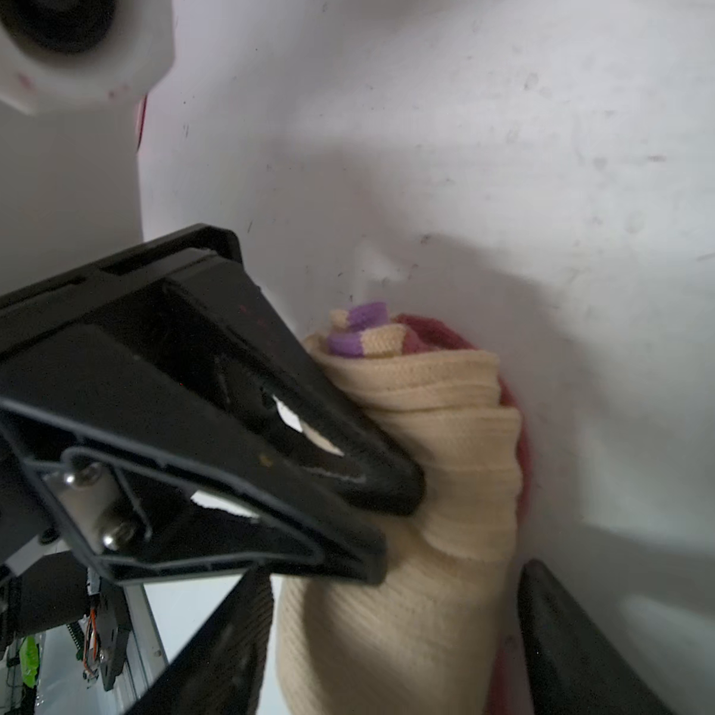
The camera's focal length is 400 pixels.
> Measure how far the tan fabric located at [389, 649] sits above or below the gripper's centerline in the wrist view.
Moving 0.6cm down aligns it.
